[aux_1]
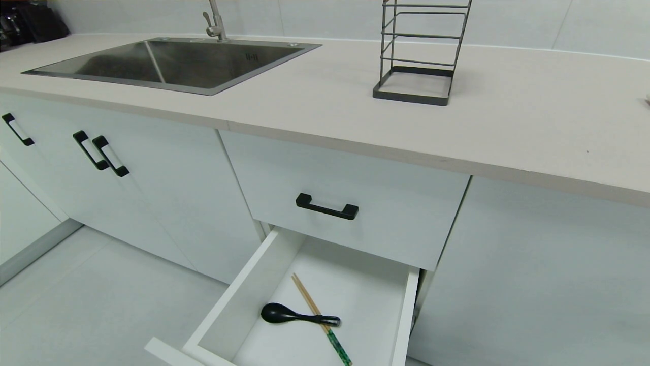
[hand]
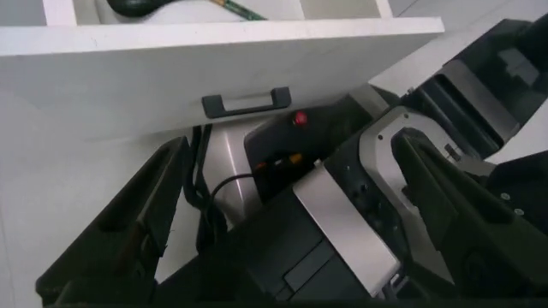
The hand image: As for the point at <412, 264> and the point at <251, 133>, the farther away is the point at <251, 133>.
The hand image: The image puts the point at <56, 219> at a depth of 599 mm.
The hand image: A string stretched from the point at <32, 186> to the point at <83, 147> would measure 123 mm.
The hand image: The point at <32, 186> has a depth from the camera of 585 mm.
